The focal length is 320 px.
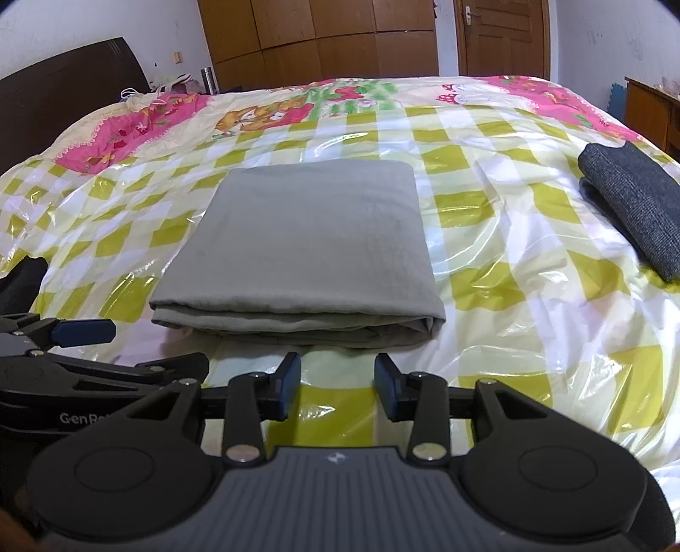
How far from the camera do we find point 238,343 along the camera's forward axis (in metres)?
0.21

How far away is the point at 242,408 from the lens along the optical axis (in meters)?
0.07

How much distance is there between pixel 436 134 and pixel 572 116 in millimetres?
448

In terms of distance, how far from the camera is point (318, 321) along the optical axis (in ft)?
0.60

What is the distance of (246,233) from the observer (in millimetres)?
244

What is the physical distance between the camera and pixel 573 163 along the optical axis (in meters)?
0.32

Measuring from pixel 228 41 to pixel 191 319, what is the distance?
8.324ft

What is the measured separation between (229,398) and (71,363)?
0.285 ft

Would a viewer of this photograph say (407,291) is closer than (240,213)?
Yes

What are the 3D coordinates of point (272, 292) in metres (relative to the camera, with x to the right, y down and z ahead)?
(-0.038, 0.003, 0.188)

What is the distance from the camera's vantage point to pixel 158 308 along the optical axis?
0.19m

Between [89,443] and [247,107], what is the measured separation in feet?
3.32

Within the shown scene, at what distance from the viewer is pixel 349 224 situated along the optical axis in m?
0.24

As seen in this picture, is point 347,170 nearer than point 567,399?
No

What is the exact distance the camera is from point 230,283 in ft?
0.65

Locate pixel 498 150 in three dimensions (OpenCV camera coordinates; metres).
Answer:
(0.219, -0.183, 0.359)

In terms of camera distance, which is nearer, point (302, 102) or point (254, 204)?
point (254, 204)
